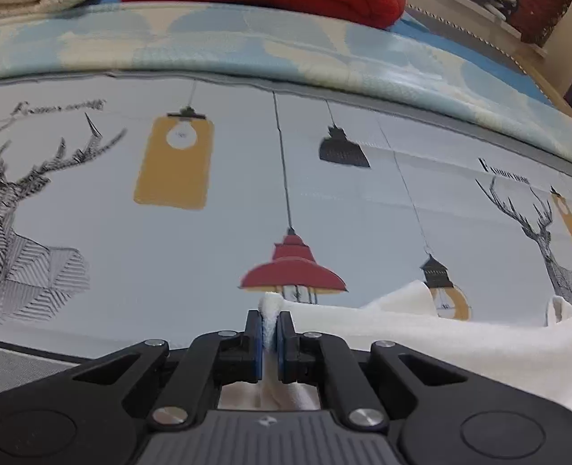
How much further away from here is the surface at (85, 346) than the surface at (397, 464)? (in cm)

13

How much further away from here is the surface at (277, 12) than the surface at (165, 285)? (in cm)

31

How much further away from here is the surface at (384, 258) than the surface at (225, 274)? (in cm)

5

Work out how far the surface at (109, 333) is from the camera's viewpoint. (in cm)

19

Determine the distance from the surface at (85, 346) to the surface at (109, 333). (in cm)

2

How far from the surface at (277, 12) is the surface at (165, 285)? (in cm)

55

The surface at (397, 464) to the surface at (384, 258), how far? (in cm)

24

